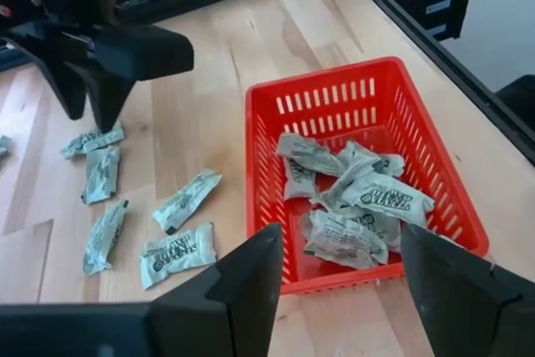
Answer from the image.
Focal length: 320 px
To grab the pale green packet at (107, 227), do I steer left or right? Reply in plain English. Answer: In this image, the pale green packet at (107, 227) sits on the gripper's left.
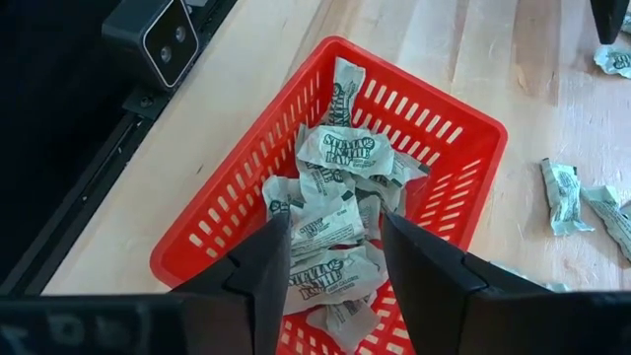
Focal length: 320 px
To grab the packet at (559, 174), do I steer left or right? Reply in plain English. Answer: In this image, the packet at (559, 174) sits on the gripper's right.
